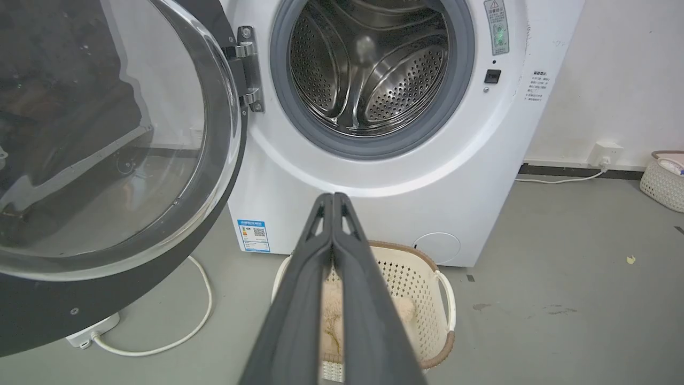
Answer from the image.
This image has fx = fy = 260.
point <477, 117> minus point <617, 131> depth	-19.2in
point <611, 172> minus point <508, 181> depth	21.2in
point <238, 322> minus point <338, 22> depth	5.2in
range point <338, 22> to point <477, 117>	11.5in
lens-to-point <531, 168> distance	41.9in
